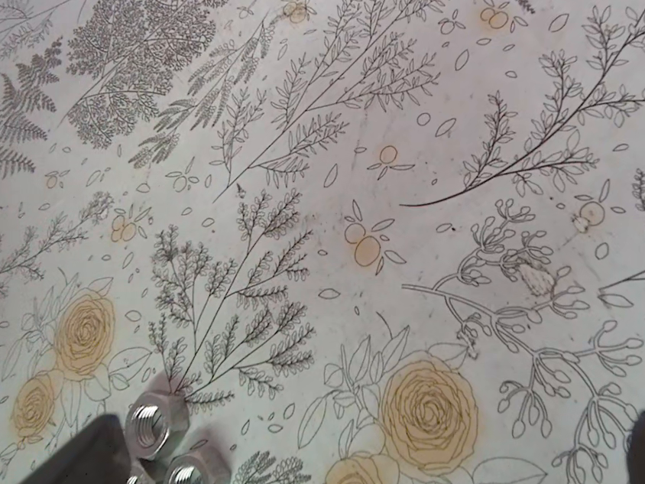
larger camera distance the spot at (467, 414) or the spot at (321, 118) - the spot at (321, 118)
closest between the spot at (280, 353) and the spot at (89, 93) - the spot at (280, 353)
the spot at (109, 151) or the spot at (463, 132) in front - the spot at (463, 132)
